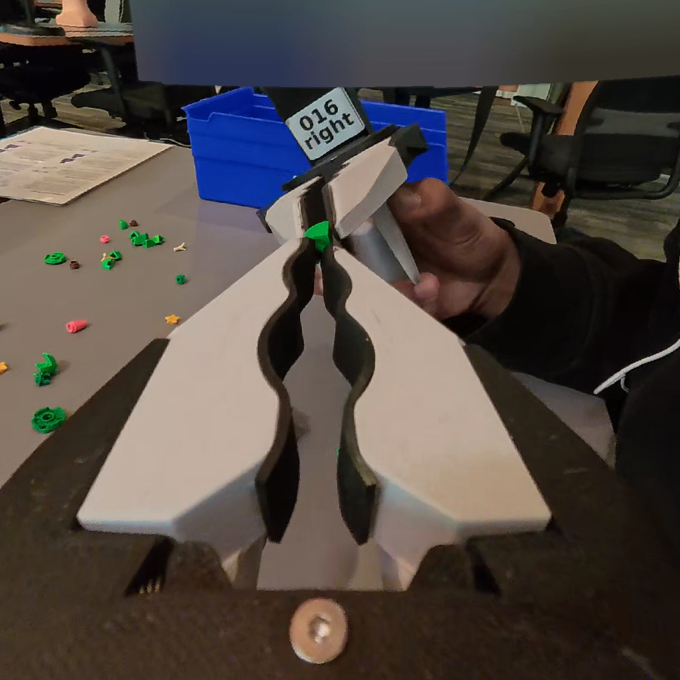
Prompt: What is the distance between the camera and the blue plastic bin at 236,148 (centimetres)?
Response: about 51 centimeters

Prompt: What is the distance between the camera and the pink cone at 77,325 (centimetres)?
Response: about 33 centimeters

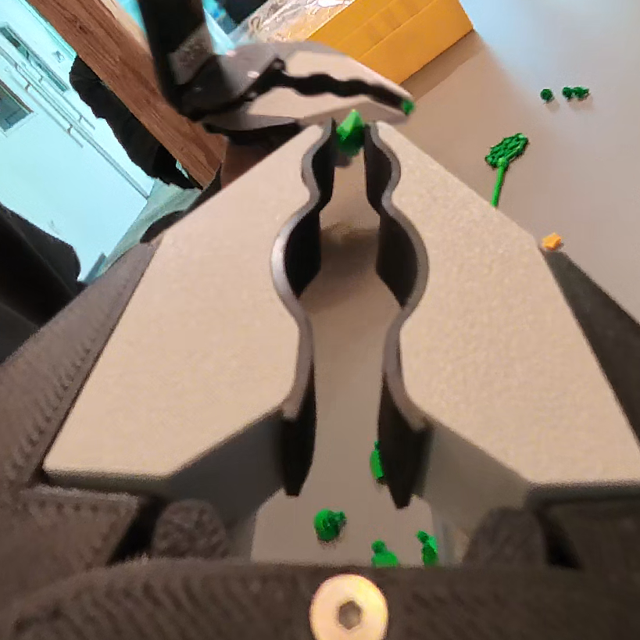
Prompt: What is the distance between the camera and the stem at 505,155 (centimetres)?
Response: about 37 centimeters

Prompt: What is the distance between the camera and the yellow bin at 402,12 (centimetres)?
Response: about 58 centimeters

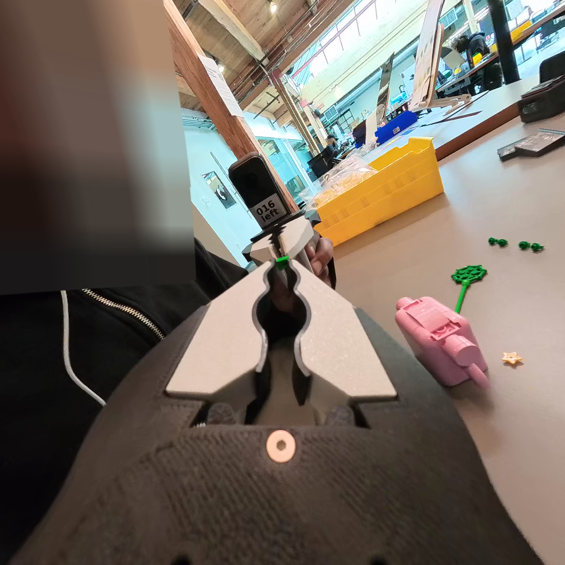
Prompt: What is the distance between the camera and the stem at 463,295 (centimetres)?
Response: about 23 centimeters

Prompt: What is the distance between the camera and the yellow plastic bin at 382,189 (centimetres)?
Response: about 48 centimeters

